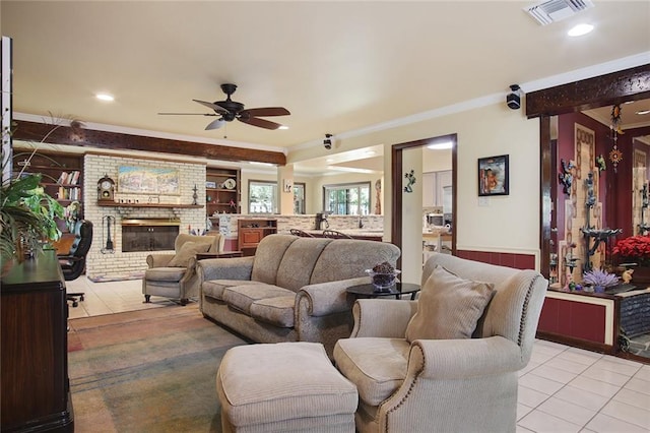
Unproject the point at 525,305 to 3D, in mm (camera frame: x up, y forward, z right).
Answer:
(-393, 1688, 888)

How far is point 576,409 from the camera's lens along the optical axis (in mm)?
2270

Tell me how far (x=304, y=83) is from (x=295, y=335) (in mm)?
2448

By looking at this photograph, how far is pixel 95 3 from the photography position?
94.7 inches

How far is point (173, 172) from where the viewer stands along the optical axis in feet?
27.6

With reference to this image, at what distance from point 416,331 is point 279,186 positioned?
6035 millimetres

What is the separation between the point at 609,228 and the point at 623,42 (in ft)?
11.6

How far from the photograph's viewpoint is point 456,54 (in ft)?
10.2

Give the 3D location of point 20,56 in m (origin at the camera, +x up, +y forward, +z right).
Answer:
(1.34, 3.19, -2.54)

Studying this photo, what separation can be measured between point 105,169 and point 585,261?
8.28 m

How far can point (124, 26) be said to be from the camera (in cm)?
269

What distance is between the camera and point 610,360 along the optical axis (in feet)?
10.1

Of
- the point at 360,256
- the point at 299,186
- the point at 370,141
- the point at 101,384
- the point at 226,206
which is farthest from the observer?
the point at 299,186

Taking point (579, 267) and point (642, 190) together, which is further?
point (642, 190)

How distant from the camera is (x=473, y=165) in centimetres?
434

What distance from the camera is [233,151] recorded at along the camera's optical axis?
682 cm

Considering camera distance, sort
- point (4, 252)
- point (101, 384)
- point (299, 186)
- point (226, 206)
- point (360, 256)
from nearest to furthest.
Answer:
1. point (4, 252)
2. point (101, 384)
3. point (360, 256)
4. point (226, 206)
5. point (299, 186)

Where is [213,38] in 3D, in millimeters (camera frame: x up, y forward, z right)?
(1331, 2848, -830)

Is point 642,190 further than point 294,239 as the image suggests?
Yes

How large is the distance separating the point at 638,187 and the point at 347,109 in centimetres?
454

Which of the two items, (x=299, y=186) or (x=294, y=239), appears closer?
(x=294, y=239)

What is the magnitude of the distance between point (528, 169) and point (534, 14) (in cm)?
176

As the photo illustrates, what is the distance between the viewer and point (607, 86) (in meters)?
3.29
